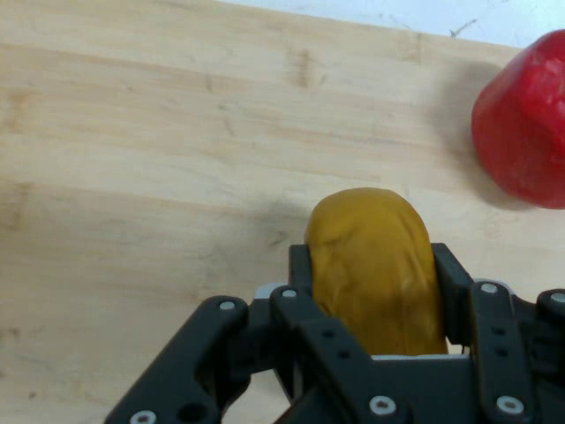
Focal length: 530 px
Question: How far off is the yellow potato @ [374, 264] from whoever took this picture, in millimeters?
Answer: about 169 mm

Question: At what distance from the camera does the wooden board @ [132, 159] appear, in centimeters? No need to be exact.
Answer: about 24 cm

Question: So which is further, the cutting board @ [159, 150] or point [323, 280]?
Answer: the cutting board @ [159, 150]

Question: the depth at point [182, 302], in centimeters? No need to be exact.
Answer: about 22 cm

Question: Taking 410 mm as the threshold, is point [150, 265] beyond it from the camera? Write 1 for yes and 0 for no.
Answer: 0

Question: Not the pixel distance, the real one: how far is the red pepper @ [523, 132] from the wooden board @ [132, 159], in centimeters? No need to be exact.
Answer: about 17 cm

